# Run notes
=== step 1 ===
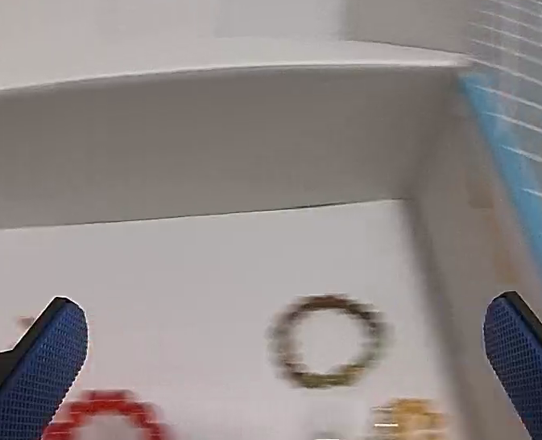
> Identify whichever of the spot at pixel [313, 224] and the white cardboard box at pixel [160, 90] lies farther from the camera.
spot at pixel [313, 224]
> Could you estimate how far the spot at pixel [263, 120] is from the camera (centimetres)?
25.2
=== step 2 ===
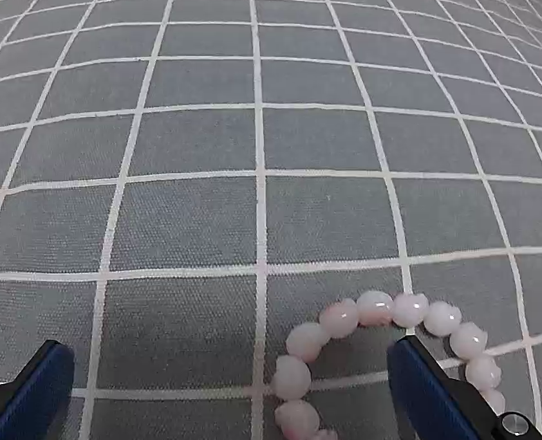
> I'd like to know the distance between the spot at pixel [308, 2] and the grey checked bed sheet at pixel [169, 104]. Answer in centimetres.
13.0
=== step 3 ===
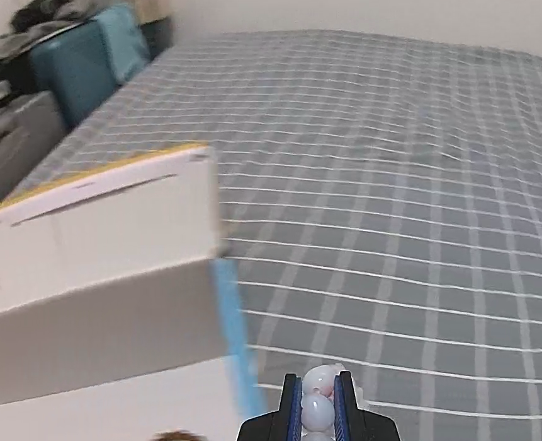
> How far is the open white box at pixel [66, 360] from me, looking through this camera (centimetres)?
29.3
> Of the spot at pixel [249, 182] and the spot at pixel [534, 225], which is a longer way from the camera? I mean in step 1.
spot at pixel [249, 182]
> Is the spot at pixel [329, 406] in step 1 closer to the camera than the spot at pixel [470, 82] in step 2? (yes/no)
No
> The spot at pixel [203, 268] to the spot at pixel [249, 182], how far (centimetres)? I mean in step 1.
5.9
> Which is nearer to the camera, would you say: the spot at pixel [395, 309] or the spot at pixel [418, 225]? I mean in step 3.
spot at pixel [395, 309]
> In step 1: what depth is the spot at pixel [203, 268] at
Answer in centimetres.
30.0
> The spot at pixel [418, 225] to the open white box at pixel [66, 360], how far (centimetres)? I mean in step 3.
42.3
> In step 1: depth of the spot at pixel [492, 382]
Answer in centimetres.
23.5
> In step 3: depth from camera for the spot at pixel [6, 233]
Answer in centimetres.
45.6
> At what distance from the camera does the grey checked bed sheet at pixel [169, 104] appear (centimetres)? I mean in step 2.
16.0
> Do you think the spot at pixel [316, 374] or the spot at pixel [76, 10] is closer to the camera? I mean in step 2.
spot at pixel [316, 374]
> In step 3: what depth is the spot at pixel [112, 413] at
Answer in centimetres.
29.7
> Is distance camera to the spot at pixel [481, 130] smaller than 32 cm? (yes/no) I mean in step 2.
Yes
